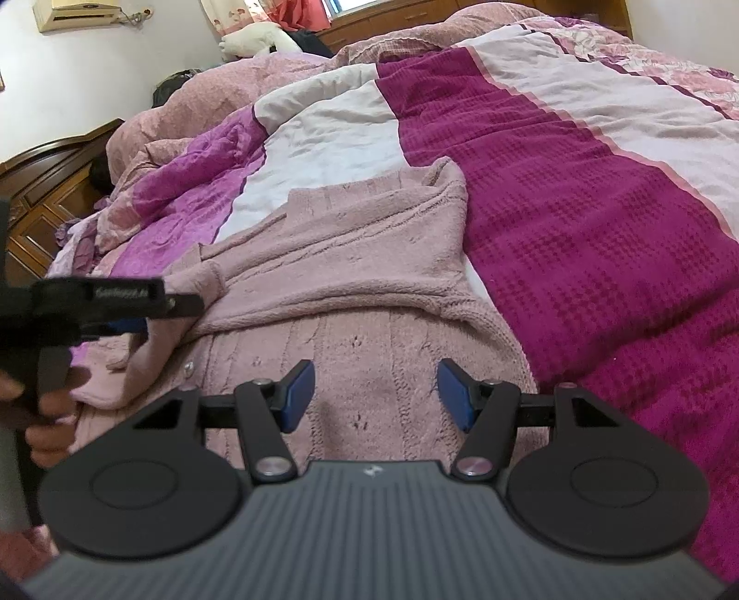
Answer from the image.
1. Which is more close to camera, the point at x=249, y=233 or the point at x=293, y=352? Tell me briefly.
The nearer one is the point at x=293, y=352.
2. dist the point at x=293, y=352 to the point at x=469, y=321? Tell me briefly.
Straight line: 10.7 cm.
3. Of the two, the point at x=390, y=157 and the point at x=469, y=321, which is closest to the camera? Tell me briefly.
Closer: the point at x=469, y=321
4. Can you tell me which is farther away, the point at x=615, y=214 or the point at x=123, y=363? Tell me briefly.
It's the point at x=123, y=363.
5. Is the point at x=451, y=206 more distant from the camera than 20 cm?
Yep
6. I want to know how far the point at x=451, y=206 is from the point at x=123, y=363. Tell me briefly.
I get 33.4 cm.
